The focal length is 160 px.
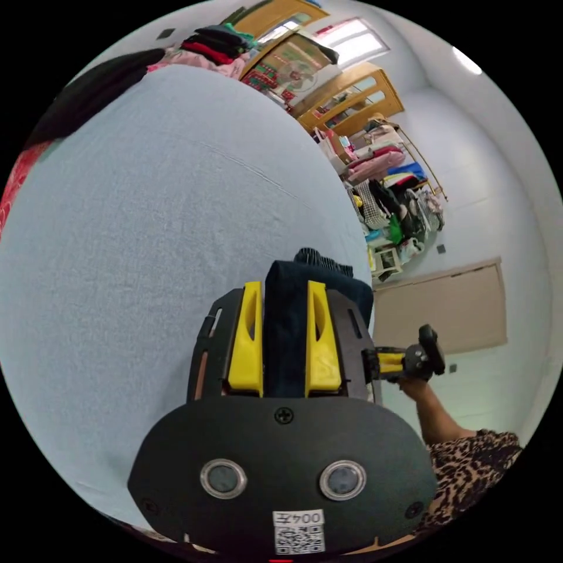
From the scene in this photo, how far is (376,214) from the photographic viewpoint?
128.8 cm

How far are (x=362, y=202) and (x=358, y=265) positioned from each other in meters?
1.18

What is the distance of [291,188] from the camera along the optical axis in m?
0.35

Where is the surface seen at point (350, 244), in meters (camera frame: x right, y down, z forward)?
(0.224, -0.146, 0.525)

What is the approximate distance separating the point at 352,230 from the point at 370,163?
6.164 feet

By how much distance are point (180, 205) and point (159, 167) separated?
0.249 feet

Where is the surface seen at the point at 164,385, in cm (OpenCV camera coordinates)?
(-12.8, 10.5, 13.1)

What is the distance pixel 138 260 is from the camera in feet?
0.45

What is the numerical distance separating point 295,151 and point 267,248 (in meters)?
0.39

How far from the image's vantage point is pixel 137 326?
5.00 inches

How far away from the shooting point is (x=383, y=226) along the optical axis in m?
1.44

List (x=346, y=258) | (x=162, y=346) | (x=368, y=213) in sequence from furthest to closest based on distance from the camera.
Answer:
(x=368, y=213) → (x=346, y=258) → (x=162, y=346)

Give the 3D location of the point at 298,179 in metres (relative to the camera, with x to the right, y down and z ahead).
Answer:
(0.037, -0.284, 0.383)

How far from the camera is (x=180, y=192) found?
0.18 meters

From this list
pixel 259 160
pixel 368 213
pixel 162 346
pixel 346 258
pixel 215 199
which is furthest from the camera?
pixel 368 213

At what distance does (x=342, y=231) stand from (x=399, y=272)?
1727mm

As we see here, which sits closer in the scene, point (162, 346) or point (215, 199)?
point (162, 346)

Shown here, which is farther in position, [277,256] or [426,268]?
[426,268]

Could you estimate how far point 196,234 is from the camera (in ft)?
0.62

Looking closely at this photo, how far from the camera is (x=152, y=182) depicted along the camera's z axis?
149mm

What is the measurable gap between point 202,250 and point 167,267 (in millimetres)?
50

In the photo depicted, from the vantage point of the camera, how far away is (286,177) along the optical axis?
34.8cm

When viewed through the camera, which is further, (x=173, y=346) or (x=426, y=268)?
(x=426, y=268)
